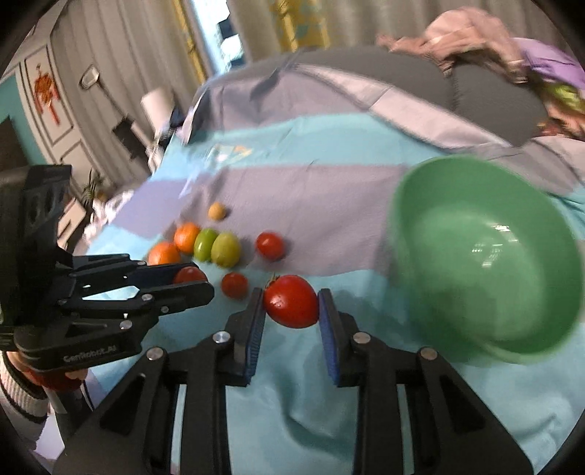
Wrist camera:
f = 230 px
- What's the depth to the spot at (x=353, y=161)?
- ~13.5 in
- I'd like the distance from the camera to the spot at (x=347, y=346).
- ~3.0 in
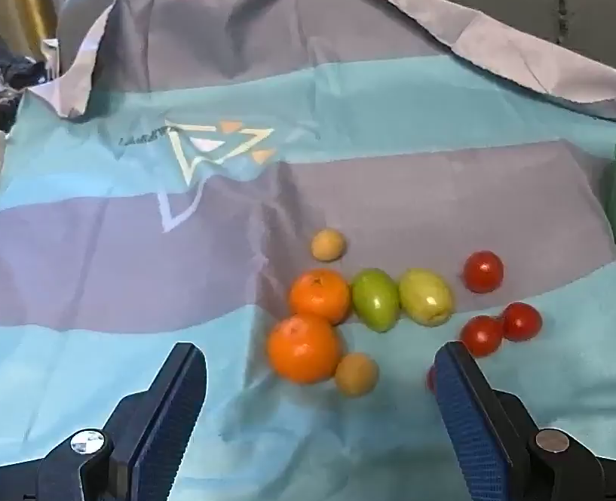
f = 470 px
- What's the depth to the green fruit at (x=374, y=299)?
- ~12.4 in
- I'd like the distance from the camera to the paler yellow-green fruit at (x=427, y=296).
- ~12.1 in
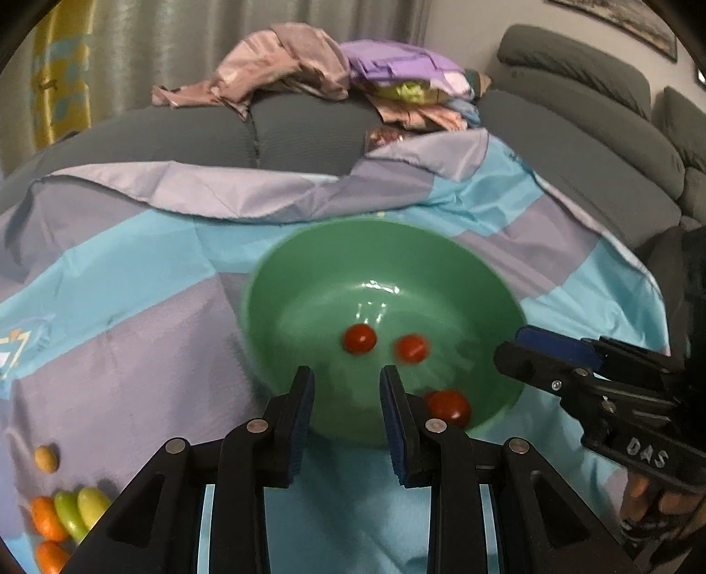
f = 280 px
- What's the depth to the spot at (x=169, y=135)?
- ~13.2 in
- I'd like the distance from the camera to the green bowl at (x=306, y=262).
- ~9.5 in
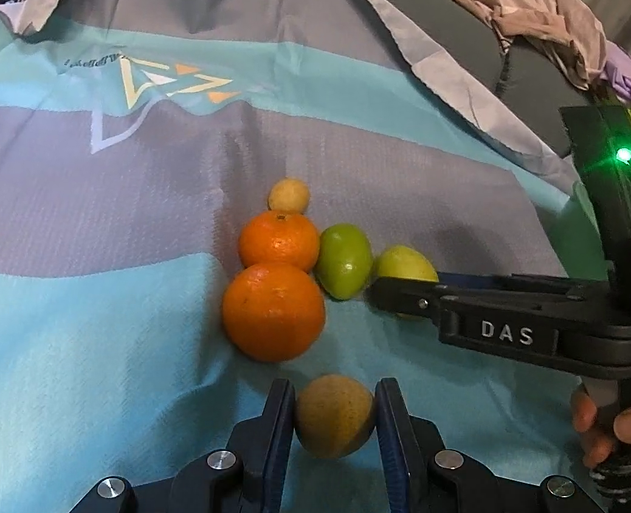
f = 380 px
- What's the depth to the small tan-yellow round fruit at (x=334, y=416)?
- ~4.0 in
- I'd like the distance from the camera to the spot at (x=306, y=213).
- ~10.0 in
